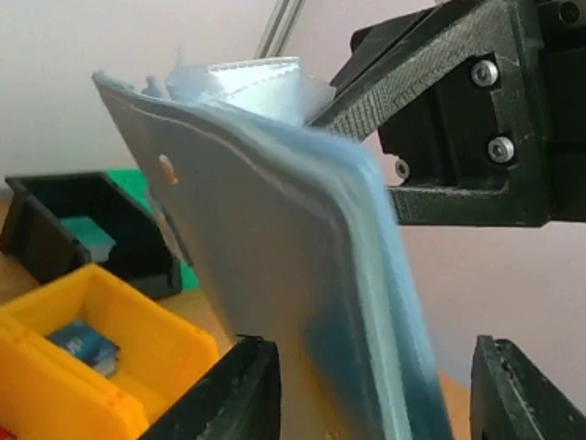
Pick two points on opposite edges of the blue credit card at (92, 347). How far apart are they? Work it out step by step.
Physical size ≈ 5.7 cm
Edges: (61, 327), (114, 362)
Size in the image = √((114 − 61)² + (362 − 327)²) = 64 px
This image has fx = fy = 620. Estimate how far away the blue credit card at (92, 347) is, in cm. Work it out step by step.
Distance from the camera = focal length × physical size / size in the image = 620 × 5.7 / 64 = 55.2 cm
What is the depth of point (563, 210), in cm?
17.3
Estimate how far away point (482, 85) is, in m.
0.164
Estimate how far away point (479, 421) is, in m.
0.089
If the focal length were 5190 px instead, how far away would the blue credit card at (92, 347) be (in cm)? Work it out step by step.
Distance from the camera = focal length × physical size / size in the image = 5190 × 5.7 / 64 = 462.2 cm
